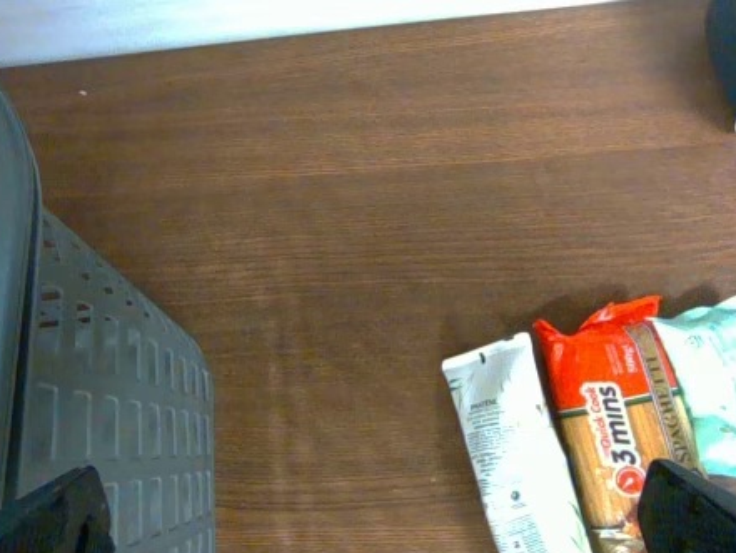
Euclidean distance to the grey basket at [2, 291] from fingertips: 119mm
